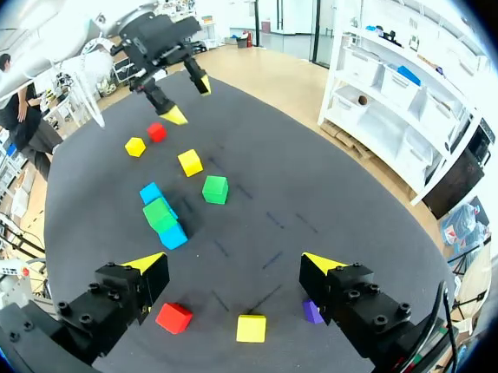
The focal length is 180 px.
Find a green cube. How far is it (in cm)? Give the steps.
Location: (216, 188)
Edges: (213, 203), (216, 176)
Apparent size = sqrt((216 - 213)**2 + (203 - 176)**2) = 27 px
Physical size ~ 4.0 cm
Distance from the camera = focal length * physical size / apparent size = 180 * 4.0 / 27 = 26.7 cm
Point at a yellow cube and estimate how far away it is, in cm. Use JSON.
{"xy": [251, 325], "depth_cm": 15.9}
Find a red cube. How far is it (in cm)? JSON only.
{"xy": [174, 318], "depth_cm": 16.3}
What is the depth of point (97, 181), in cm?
32.3
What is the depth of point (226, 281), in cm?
21.6
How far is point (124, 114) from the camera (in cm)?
47.4
